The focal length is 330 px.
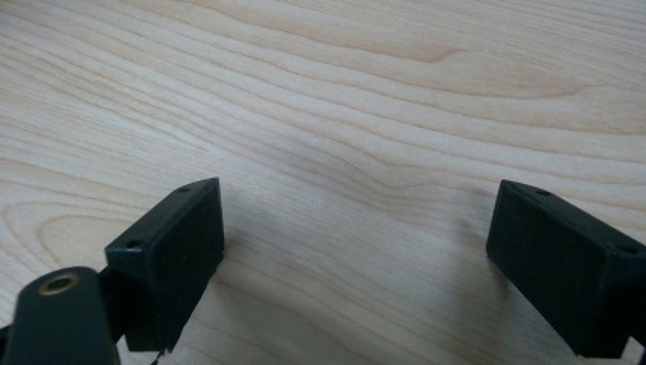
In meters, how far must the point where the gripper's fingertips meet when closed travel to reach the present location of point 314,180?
0.014

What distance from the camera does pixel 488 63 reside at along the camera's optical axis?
0.137 meters

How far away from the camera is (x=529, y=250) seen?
0.249 feet

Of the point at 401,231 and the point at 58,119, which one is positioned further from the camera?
the point at 58,119

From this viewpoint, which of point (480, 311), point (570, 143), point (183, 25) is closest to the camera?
point (480, 311)

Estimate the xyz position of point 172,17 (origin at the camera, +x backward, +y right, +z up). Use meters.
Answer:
(-0.152, -0.069, 0.076)

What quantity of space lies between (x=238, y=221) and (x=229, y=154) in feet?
0.084

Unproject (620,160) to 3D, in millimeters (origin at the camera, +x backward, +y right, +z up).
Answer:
(-115, 104, 8)

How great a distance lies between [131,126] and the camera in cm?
12.3

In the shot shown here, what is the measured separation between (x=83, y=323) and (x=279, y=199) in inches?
2.57

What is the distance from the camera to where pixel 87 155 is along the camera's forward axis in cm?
11.7

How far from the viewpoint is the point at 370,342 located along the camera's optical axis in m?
0.090

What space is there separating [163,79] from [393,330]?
0.125 meters

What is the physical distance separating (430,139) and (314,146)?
42mm

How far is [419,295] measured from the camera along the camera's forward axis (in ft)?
0.314

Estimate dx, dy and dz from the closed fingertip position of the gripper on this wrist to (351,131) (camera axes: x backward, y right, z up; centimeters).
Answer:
(-0.9, 0.2, 2.5)

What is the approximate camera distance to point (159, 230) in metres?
0.064

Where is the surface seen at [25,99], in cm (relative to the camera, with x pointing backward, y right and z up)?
(-12.9, -11.7, 3.2)

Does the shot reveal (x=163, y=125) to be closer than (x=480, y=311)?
No

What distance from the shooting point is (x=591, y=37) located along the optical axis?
14.4cm

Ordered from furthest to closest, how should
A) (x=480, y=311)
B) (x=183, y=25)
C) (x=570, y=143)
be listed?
1. (x=183, y=25)
2. (x=570, y=143)
3. (x=480, y=311)

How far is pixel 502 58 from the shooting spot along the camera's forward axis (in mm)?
138

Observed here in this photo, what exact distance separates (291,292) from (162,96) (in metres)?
0.091

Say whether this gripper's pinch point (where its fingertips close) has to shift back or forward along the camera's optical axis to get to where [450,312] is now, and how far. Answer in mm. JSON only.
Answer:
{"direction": "back", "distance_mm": 19}

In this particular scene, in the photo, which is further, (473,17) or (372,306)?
(473,17)

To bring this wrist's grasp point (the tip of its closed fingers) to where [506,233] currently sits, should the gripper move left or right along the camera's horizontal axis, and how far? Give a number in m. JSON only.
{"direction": "right", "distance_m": 0.037}
